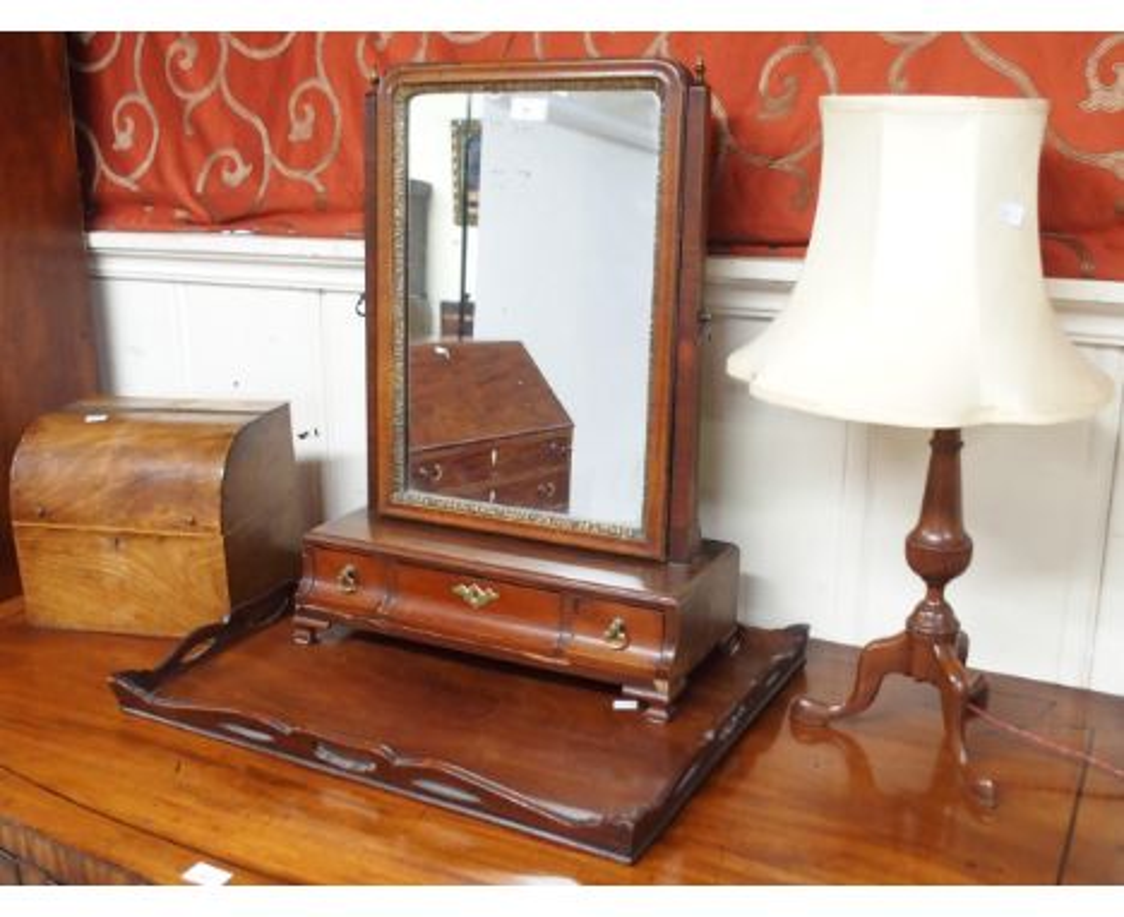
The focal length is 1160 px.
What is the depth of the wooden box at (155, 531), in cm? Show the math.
Edges: (10, 517), (303, 517)
Real size ~ 35.1 cm
Size in pixels = 303 - 10 = 293 px
Distance = focal length * real size / size in pixels = 1160 * 35.1 / 293 = 139.0 cm
